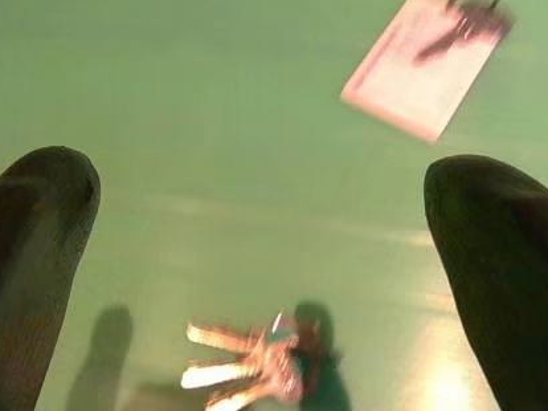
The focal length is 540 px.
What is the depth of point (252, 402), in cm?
21.5
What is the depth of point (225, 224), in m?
0.260
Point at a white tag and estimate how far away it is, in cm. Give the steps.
Pixel: (416, 94)
Opposite edges: (379, 38), (464, 95)
Apparent span = √((464 - 379)² + (95 - 38)²) = 102 px
Actual span ≈ 5.7 cm
Depth = focal length × actual span / apparent span = 540 × 5.7 / 102 = 30.2 cm
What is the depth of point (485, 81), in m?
0.283
